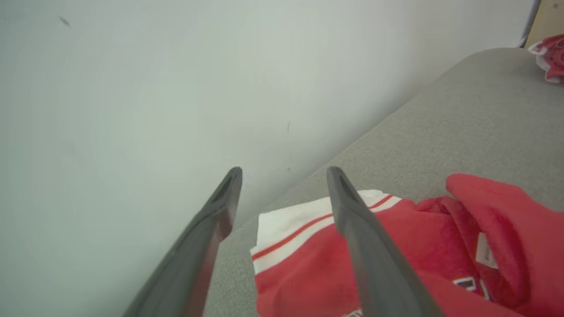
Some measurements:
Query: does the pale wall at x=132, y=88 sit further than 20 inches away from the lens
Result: Nope.
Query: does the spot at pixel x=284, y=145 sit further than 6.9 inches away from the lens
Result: Yep.
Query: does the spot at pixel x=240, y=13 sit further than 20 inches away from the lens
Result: Nope.
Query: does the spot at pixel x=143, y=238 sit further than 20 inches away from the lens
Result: Nope.
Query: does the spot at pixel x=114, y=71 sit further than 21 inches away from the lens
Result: Nope.
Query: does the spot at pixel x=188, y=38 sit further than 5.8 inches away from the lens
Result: Yep.
